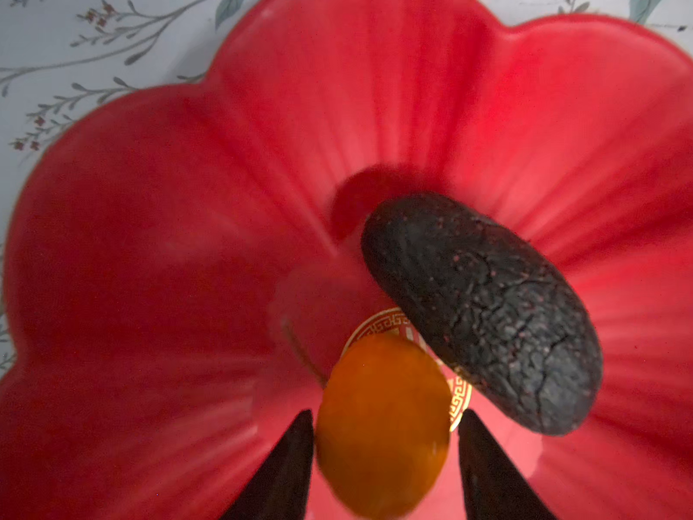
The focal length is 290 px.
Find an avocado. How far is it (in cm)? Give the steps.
Pixel: (492, 306)
Endpoints: (441, 359), (535, 249)
Span in the image = √((535 - 441)² + (359 - 249)²) = 145 px
True span ≈ 4.3 cm
Distance from the camera = focal length × true span / span in the image = 290 × 4.3 / 145 = 8.6 cm
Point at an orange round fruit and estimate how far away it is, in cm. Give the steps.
Pixel: (382, 428)
Endpoints: (319, 412), (448, 442)
Span in the image = √((448 - 319)² + (442 - 412)²) = 132 px
True span ≈ 4.1 cm
Distance from the camera = focal length × true span / span in the image = 290 × 4.1 / 132 = 9.0 cm
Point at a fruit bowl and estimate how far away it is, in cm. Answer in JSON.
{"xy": [192, 210], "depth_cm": 9.8}
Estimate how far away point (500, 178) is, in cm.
11.6
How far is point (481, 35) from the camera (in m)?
0.085
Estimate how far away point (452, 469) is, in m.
0.131
